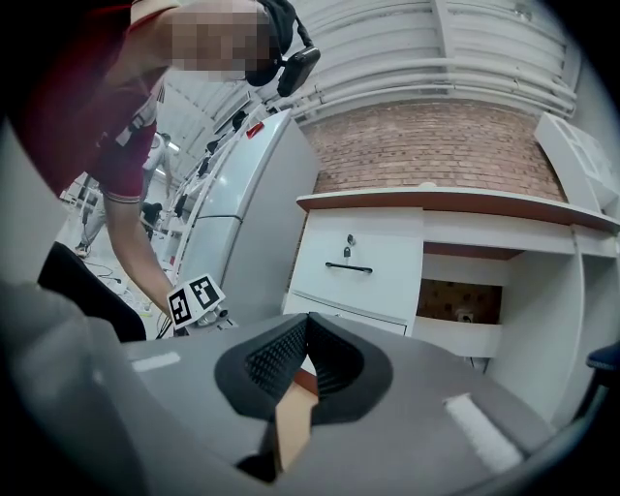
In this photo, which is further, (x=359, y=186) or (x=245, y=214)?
(x=359, y=186)

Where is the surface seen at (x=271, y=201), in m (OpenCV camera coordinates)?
(-0.225, -0.238, 0.789)

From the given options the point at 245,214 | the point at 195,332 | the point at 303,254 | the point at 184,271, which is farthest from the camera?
the point at 184,271

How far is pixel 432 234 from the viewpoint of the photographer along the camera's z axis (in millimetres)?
288

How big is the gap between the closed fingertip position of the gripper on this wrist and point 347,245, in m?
0.283

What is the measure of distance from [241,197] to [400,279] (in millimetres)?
685

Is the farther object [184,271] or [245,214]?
[184,271]

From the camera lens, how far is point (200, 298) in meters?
0.205

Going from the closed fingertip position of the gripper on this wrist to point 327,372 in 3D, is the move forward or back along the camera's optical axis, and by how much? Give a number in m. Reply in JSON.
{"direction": "back", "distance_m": 0.032}

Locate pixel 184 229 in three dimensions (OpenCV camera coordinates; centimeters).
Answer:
(-89.9, -10.8, 84.2)

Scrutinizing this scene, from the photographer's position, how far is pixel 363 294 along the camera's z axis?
0.311 meters

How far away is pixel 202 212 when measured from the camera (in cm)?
82.4

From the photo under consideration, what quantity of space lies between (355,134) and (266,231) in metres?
1.344

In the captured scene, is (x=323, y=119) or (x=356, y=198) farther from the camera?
(x=323, y=119)

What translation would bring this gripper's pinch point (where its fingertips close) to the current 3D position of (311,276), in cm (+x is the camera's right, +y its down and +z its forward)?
(0.6, 3.4, 28.3)

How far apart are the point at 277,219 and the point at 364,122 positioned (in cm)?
144.4

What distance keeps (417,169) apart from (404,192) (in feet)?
3.010

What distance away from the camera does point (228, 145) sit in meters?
1.008

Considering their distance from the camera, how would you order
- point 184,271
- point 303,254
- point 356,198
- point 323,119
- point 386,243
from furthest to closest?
point 323,119
point 184,271
point 303,254
point 356,198
point 386,243

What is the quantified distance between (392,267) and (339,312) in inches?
6.34

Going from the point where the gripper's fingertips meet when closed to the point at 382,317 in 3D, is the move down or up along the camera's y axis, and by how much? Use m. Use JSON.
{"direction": "down", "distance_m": 0.104}

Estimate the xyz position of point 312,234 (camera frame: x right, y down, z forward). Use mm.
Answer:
(1, -28, 435)

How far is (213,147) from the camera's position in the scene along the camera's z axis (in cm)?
142.5

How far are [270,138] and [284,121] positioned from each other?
18.6cm

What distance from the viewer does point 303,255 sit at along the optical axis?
1.395 feet

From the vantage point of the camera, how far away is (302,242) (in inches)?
17.39

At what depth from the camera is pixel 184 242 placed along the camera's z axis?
0.821 meters
